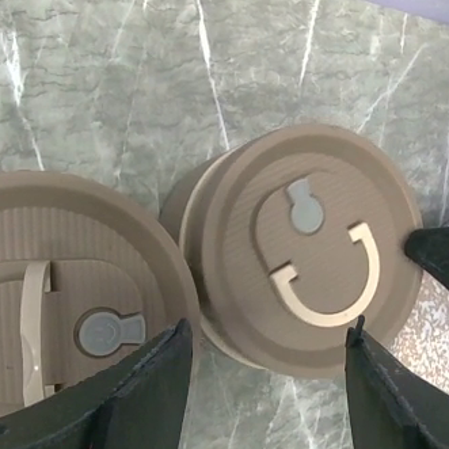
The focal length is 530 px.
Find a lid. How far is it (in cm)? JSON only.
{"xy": [304, 216], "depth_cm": 23.5}
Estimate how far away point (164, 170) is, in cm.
27.6
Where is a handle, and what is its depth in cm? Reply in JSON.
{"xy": [282, 277], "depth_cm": 23.2}
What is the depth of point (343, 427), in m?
0.352
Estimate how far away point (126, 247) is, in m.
0.200
